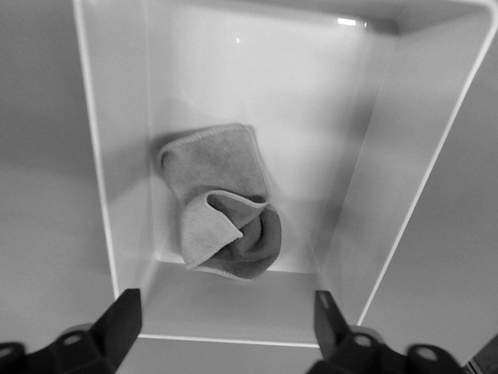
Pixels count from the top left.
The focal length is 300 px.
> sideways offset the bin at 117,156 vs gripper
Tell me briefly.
From here, 9.4 centimeters left.
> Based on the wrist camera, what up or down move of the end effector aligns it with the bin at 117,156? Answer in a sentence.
You need 7.6 centimeters up.
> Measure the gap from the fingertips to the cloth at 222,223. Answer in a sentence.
The fingertips are 15.4 centimeters from the cloth at 222,223.
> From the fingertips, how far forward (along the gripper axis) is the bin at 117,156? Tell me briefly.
Roughly 8.4 centimeters ahead of the tips.
